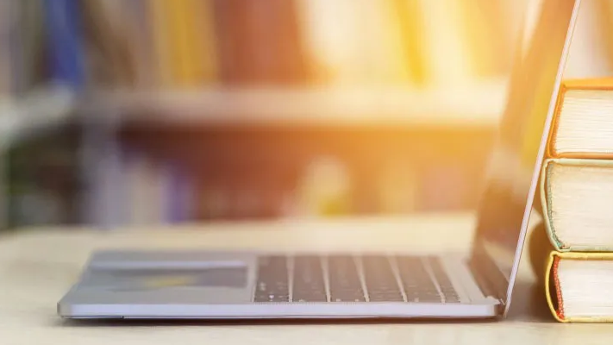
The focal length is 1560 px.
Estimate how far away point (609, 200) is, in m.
0.727
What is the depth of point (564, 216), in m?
0.724
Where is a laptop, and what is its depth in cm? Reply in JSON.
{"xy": [387, 272], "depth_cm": 80.6}
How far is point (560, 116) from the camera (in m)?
0.722
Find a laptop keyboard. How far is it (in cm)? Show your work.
Pixel: (352, 279)
Opposite edges: (258, 279), (450, 282)
Apparent span = √((450 - 258)² + (282 - 279)²) = 192 px
True span ≈ 9.7 cm
Distance = focal length × true span / apparent span = 1560 × 9.7 / 192 = 78.8 cm
